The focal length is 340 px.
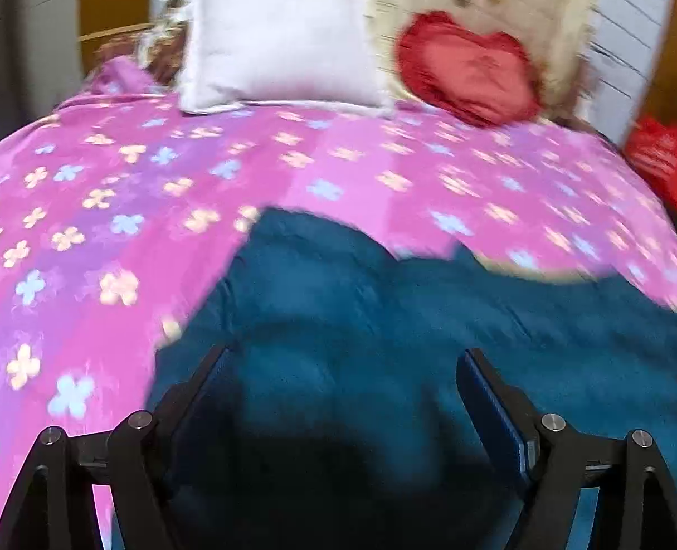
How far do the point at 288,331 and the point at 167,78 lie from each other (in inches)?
29.00

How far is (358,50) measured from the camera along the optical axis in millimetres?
607

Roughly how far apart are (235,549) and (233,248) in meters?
0.244

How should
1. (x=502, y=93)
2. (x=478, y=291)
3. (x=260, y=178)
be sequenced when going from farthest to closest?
(x=502, y=93) → (x=260, y=178) → (x=478, y=291)

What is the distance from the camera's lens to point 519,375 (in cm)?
16.6

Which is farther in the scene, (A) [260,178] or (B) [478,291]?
(A) [260,178]

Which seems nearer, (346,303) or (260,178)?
(346,303)

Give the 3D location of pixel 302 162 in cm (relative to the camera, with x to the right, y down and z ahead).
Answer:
(-4.6, -14.4, 42.4)

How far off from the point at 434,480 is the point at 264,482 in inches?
2.82

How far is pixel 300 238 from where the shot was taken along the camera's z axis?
22.9 cm

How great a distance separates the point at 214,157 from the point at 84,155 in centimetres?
21.0

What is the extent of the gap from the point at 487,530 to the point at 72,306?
12.60 inches

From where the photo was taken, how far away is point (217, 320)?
18.4 cm

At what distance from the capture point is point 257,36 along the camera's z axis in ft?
1.745

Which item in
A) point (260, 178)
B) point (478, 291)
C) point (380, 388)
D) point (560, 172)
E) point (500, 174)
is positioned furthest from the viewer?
point (560, 172)

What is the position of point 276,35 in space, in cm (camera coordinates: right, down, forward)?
(-12.2, -46.1, 53.9)

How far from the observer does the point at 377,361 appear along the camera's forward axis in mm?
172

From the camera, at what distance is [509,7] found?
26.24 inches

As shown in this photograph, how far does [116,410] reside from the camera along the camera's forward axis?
0.178 meters

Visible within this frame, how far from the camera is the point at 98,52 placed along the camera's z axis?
1.830 ft

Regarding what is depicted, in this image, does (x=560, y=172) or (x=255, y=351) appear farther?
(x=560, y=172)

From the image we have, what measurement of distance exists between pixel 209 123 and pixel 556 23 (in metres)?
0.953

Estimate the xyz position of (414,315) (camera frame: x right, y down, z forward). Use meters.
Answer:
(0.044, 0.023, 0.195)
